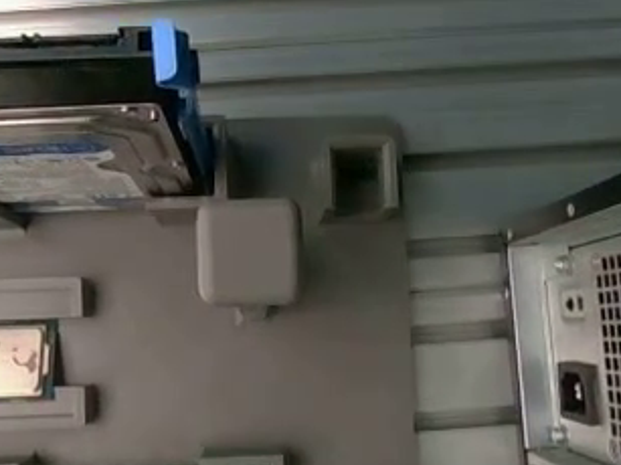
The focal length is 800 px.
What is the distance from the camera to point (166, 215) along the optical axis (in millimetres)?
343

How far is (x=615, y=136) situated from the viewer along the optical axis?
38.3cm

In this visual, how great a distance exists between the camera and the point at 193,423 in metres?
0.350

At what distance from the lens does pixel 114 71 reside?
0.215 m

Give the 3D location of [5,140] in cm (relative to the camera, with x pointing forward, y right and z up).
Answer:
(23.6, -9.0, 2.7)

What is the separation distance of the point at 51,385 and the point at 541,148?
246 mm

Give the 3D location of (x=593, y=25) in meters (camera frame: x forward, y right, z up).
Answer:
(0.389, 0.133, 0.097)

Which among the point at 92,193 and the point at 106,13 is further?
the point at 106,13

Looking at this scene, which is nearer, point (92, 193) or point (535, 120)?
point (92, 193)

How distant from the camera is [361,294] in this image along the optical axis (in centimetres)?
36.2

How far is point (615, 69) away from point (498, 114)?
60mm

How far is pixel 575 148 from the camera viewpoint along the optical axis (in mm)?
381

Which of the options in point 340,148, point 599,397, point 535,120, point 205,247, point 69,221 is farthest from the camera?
point 535,120

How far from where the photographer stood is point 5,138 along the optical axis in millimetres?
233

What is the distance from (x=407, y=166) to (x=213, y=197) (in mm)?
99

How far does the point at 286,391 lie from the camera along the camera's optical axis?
354 mm

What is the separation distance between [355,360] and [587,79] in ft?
0.563

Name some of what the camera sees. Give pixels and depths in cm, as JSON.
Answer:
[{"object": "disk", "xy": [29, 134], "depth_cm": 23.1}, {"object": "grey fixture plate", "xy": [162, 387], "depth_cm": 35.1}]
